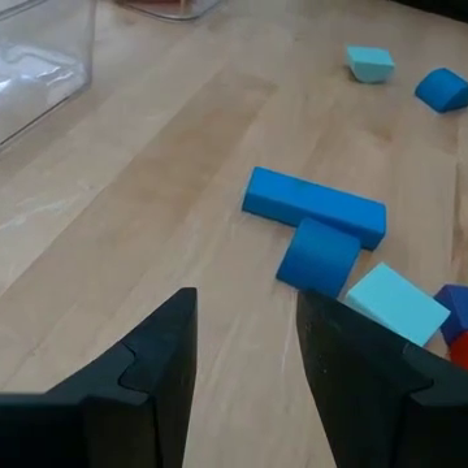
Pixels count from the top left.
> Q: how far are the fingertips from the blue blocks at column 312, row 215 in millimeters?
About 123 mm
